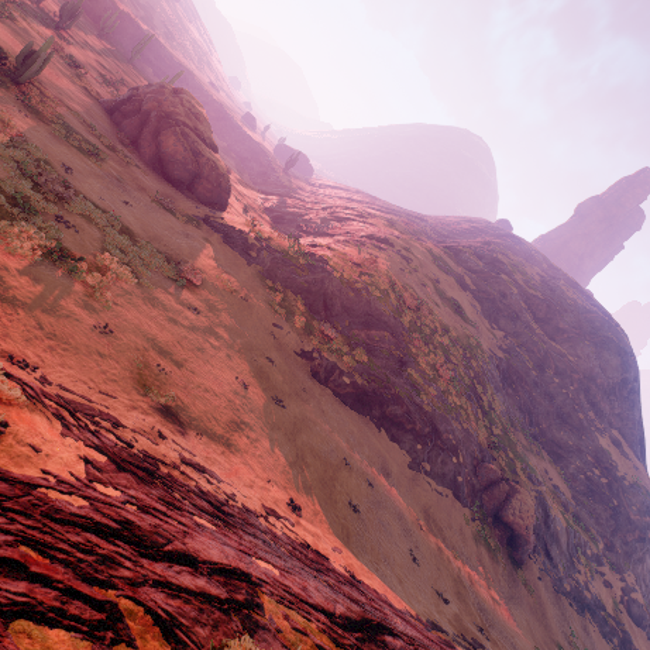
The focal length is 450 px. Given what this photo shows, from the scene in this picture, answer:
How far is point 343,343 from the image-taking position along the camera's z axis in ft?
91.0

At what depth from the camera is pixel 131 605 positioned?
3.57 m

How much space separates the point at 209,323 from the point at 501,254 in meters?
55.0

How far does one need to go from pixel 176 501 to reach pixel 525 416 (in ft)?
141

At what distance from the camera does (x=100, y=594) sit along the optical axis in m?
3.52

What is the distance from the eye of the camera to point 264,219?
161ft

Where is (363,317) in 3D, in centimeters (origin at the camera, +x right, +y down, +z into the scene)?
(247, -62, 3002)

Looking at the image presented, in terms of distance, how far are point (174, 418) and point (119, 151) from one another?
20.1 metres

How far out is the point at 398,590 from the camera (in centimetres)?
1583

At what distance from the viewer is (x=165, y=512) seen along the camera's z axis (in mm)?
6428

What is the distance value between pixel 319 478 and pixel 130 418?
8.90 metres

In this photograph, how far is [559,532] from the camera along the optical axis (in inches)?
1379

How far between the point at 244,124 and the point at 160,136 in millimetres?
51432

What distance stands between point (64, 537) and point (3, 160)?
53.1 feet

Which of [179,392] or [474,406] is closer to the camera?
[179,392]

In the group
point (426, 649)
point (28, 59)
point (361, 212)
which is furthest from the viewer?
point (361, 212)

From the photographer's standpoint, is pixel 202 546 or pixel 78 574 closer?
pixel 78 574

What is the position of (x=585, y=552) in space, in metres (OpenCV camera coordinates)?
(20.20, 17.35, 38.26)

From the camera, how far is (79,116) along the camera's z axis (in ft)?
79.4

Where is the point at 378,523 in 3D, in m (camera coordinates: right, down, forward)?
(2.10, 7.82, 19.12)

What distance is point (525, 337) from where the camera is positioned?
171 ft

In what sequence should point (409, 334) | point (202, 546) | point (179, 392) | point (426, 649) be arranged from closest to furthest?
point (202, 546) → point (426, 649) → point (179, 392) → point (409, 334)

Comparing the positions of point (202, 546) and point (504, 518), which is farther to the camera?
point (504, 518)
